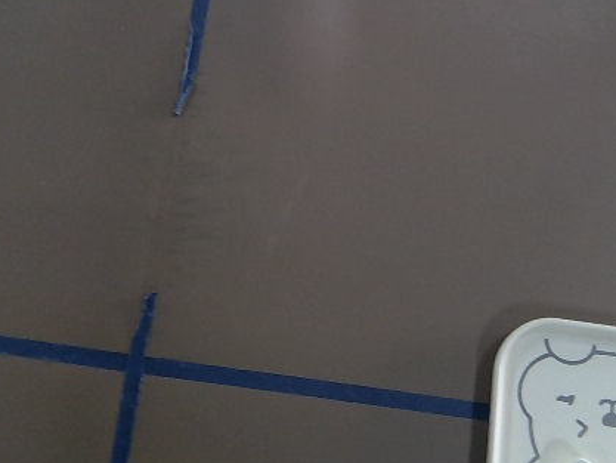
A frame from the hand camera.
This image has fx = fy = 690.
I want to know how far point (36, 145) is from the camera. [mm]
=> 420 mm
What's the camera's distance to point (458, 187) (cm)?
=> 42 cm
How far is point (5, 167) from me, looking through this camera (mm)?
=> 418 mm
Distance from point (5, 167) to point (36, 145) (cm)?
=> 2 cm
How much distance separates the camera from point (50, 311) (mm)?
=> 407 mm
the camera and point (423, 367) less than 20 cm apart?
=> nope
